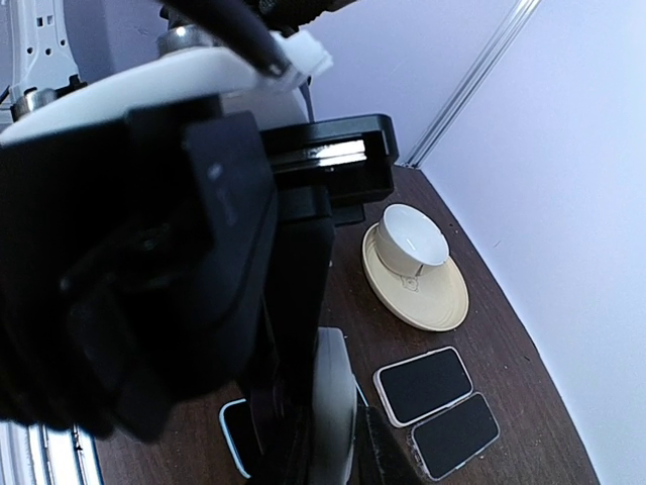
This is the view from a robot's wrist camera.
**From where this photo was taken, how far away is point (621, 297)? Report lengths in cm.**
45.2

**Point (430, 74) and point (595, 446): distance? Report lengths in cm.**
85.4

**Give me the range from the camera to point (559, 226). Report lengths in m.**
0.561

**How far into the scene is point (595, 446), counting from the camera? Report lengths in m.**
0.444

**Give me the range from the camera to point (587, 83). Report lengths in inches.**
19.1

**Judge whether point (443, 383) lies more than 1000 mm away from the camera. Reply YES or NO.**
NO.

